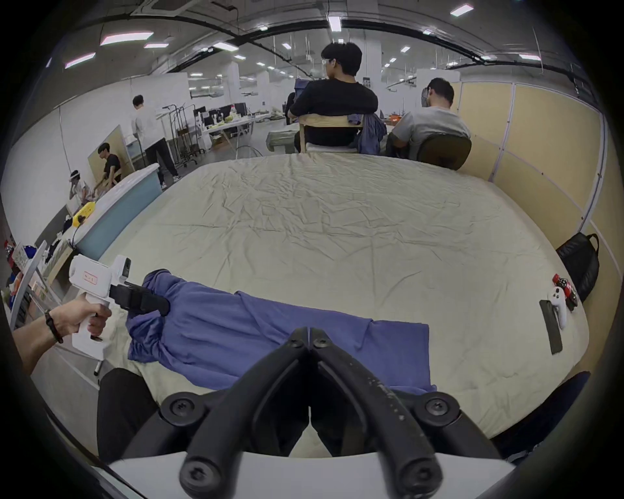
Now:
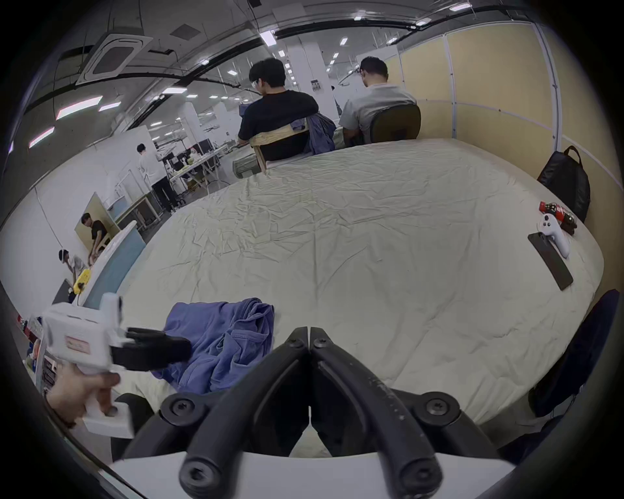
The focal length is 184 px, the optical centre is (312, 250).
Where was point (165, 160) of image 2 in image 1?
[196, 112]
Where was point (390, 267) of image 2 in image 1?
[440, 297]
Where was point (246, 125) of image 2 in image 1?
[303, 102]
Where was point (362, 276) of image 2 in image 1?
[417, 298]
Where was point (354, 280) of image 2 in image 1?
[410, 300]
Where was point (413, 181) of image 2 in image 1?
[460, 217]
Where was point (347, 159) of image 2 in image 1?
[398, 170]
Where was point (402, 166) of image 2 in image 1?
[450, 197]
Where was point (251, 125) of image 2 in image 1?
[308, 104]
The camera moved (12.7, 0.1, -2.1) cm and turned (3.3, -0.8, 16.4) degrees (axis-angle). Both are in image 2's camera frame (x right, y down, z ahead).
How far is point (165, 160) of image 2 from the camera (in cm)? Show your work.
Same point in image 1: (196, 112)
Lens distortion: too large to triangulate
Depth ≈ 412.6 cm
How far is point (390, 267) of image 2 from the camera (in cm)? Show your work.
Same point in image 1: (440, 297)
Lens distortion: too large to triangulate
Depth ≈ 30.0 cm
